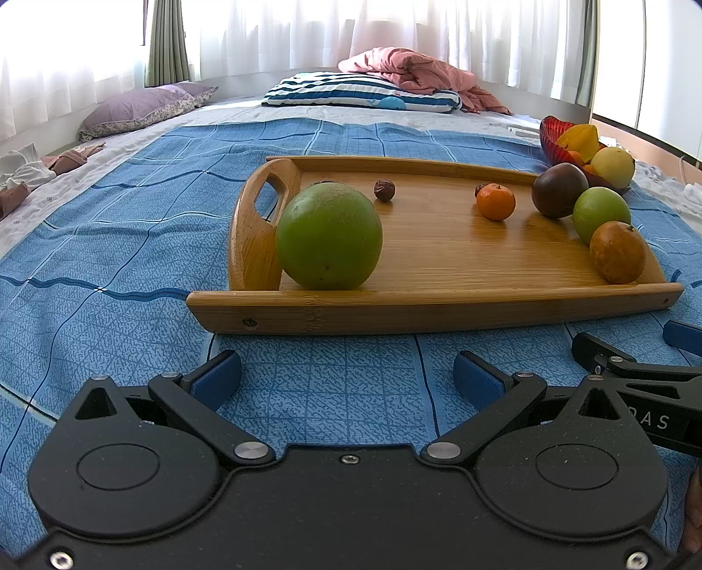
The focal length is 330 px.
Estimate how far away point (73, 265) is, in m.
0.209
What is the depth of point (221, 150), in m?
0.428
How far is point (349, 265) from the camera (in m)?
0.162
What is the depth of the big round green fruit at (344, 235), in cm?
16.8
